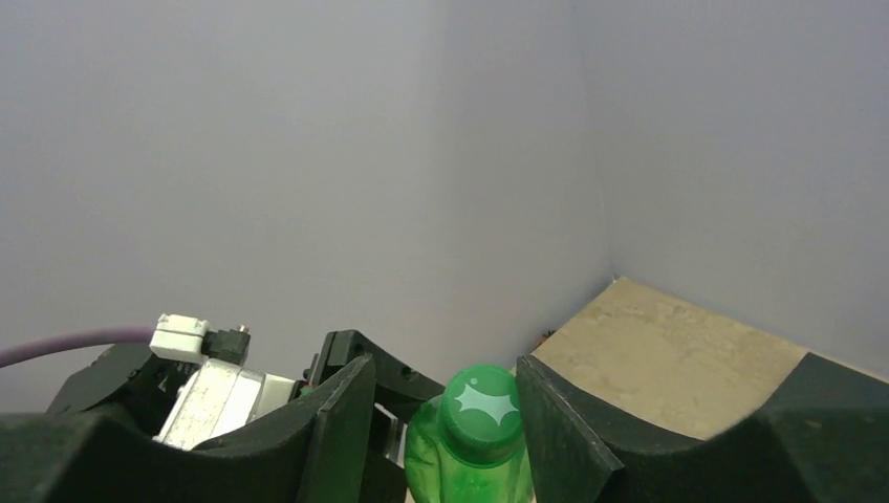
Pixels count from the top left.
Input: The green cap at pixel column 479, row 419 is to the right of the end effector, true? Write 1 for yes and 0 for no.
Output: 1
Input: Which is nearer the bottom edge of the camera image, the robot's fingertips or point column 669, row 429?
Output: point column 669, row 429
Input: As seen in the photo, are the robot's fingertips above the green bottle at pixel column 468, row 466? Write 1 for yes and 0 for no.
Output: 1
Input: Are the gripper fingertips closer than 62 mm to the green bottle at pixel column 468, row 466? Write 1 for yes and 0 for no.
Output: 1
